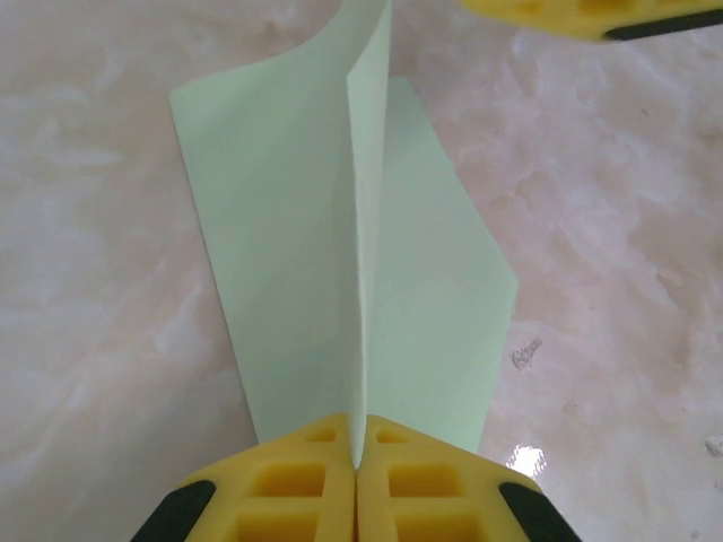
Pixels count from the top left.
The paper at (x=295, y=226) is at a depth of 142 mm.
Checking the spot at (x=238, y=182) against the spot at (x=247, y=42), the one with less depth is the spot at (x=238, y=182).
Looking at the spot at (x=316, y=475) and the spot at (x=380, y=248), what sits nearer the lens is the spot at (x=316, y=475).
